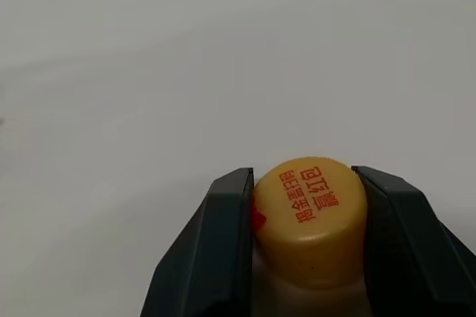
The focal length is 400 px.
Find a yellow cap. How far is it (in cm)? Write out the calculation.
Location: (310, 212)
Endpoints: (310, 157), (310, 287)
Size in pixels = 287 - 157 = 130 px
Actual size ≈ 2.9 cm
Depth = focal length × actual size / size in pixels = 400 × 2.9 / 130 = 8.9 cm
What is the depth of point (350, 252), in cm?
8.3
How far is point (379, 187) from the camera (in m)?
0.081
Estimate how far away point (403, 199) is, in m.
0.075
